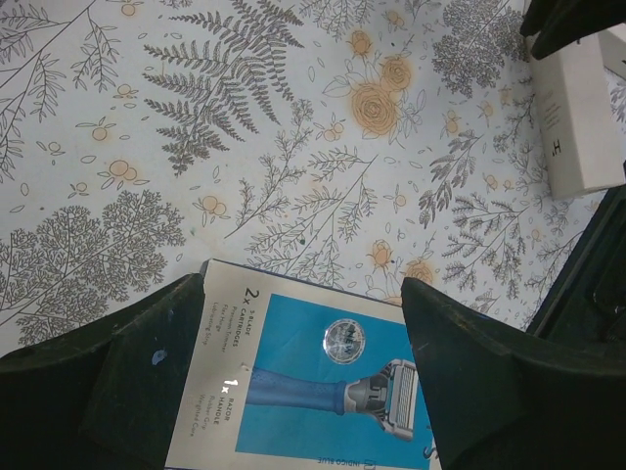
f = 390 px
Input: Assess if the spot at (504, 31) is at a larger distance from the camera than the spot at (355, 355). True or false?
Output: true
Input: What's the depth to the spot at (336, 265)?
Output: 28.5 cm
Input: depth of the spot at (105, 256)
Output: 23.3 cm
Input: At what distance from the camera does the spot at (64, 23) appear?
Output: 23.9 cm
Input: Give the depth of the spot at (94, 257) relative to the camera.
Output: 23.1 cm
